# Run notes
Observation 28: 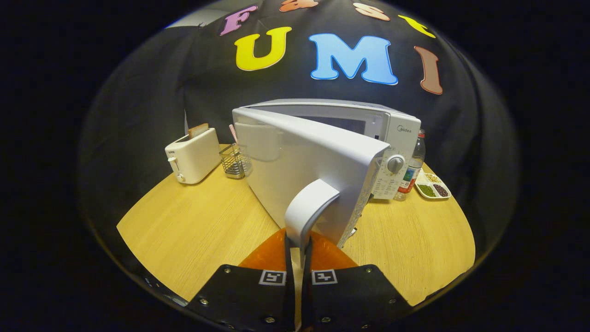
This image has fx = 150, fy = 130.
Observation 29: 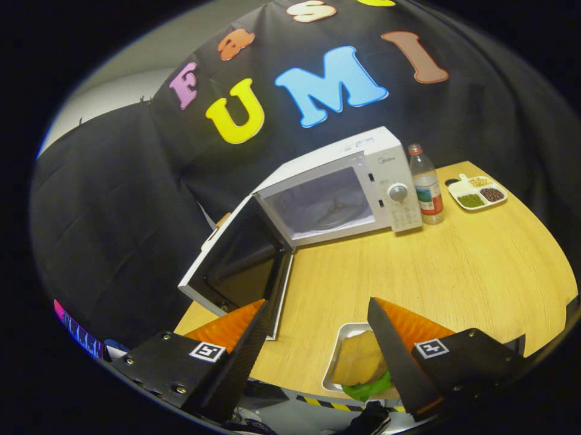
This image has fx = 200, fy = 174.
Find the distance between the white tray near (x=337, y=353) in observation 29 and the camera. 23.8 cm
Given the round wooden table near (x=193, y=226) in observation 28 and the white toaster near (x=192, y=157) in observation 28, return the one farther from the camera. the white toaster
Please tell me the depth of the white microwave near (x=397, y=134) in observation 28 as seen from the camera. 22.3 cm
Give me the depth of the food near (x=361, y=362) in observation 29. 19.9 cm
